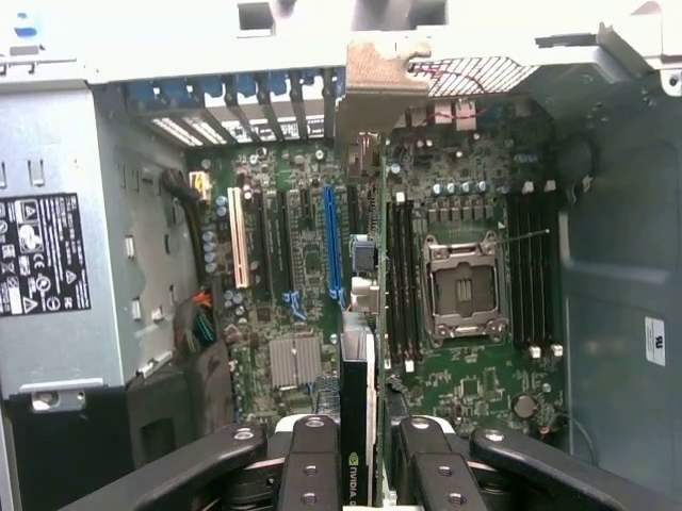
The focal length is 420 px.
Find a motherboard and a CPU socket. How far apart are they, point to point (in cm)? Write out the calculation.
Motherboard: pixel (463, 201), depth ≈ 37.6 cm
CPU socket: pixel (463, 290), depth ≈ 38.0 cm
Offset in the image plane ≈ 8.0 cm
Depth offset = 38.0 − 37.6 = 0.4 cm
Total distance = √(offset in the image plane² + depth offset²) = √(8.0² + 0.4²) = 8.0 cm
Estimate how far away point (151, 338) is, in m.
0.272
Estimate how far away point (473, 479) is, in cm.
7.9
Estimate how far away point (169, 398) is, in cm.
25.4
